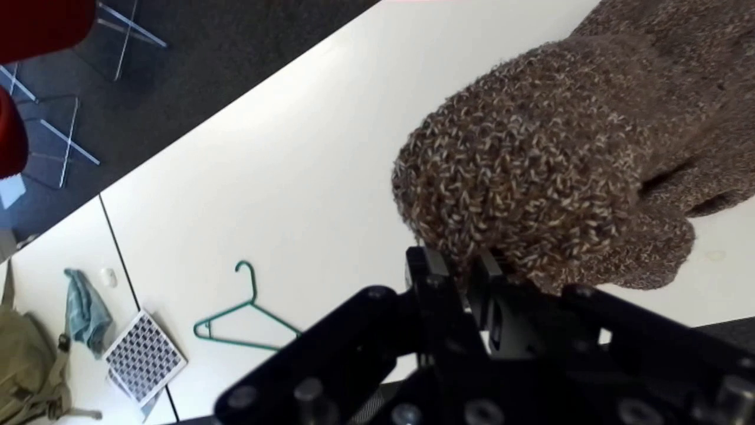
Question: how long the bluish cloth in real life
Round it. Answer in a sentence.
Answer: It comes to about 0.2 m.

Question: Is the breadth of the bluish cloth smaller than 0.3 m? Return a boolean.
Answer: True

Question: Report the depth value at the bluish cloth. Round it. Tell me briefly.
Answer: Estimated at 1.3 m.

